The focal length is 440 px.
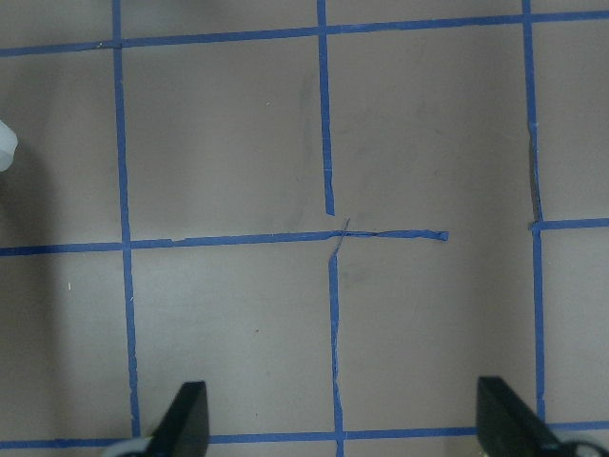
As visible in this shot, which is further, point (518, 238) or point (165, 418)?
point (518, 238)

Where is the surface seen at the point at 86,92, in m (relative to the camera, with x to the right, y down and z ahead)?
(-0.262, -0.164, 0.526)

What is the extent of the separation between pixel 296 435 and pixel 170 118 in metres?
0.406

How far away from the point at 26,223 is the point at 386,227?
43.2 cm

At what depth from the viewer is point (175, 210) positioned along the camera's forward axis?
52.5 centimetres

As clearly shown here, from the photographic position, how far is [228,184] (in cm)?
52.3

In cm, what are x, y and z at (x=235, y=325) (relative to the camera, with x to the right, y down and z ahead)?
(-8.4, 11.3, 52.6)

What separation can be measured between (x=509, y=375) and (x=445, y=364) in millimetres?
76

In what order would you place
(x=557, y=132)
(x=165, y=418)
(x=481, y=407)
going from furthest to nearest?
(x=557, y=132) > (x=481, y=407) > (x=165, y=418)

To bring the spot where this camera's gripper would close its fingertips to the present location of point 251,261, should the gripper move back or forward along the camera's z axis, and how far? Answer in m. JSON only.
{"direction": "forward", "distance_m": 0.364}

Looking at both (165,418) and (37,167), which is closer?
(165,418)

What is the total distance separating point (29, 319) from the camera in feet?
1.748

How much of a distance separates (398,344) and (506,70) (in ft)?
1.124

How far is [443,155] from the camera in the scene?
51.5 cm

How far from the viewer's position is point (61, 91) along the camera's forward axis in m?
0.526

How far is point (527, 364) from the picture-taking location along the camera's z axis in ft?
1.698

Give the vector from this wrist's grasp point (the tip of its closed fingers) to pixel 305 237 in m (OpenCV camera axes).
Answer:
(-0.012, -0.049, 0.361)

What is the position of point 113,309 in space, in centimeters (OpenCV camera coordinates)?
(-23.0, 9.6, 53.0)

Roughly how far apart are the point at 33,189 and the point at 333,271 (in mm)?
373

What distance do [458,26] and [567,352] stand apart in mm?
402

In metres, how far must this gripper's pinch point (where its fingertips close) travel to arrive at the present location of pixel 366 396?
0.394

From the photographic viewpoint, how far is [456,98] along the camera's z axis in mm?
513

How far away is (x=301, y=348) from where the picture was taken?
20.65 inches

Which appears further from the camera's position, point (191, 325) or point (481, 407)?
point (191, 325)

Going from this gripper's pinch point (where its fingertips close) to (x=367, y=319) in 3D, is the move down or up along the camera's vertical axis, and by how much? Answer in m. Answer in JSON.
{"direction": "down", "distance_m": 0.047}

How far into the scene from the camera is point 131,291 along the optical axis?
528 millimetres

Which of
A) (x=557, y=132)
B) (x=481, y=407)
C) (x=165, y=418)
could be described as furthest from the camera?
(x=557, y=132)
